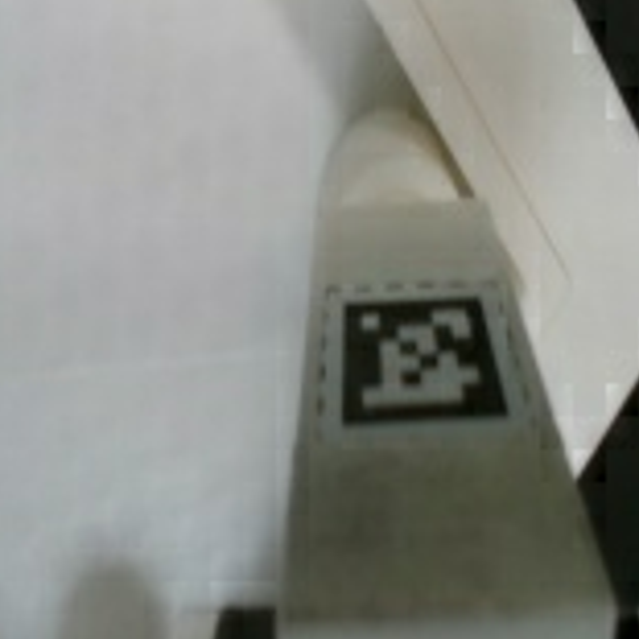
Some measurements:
Let me know the depth of pixel (290, 208).
Answer:
15.5cm.
Let me know the depth of pixel (175, 187).
Answer:
15.4cm.
Let me know the depth of pixel (10, 381).
Answer:
16.4cm.
Let me know the depth of pixel (542, 30).
Answer:
12.1cm.
Let me know the depth of pixel (274, 290).
Answer:
15.9cm.
Let me know the depth of pixel (253, 76).
Answer:
14.9cm.
Tell me the distance from the viewpoint to pixel (191, 204).
Answer:
15.5cm.
Estimate the true distance between pixel (10, 381) and pixel (253, 76).
Answer:
7.2cm.
